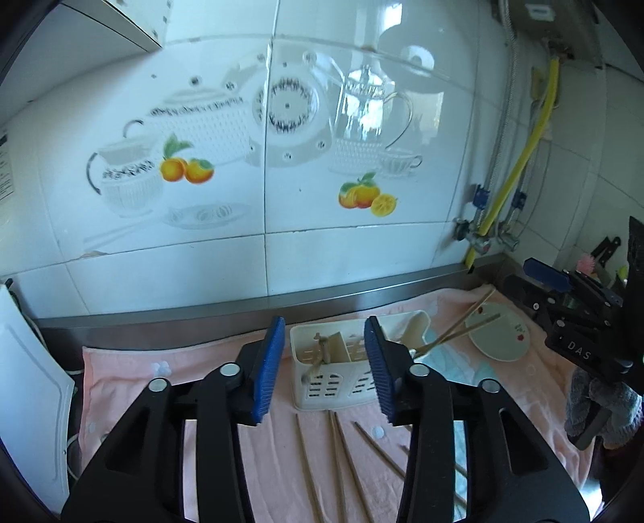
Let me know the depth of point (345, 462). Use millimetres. Maybe 261 mm.
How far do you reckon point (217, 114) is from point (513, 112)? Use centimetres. I'd say 54.6 cm.
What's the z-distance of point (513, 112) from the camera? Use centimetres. The camera is 33.5 cm from point (513, 112).
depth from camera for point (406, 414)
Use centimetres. Approximately 6.5 cm.
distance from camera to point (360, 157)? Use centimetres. Maybe 30.5 cm.
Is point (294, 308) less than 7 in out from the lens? no
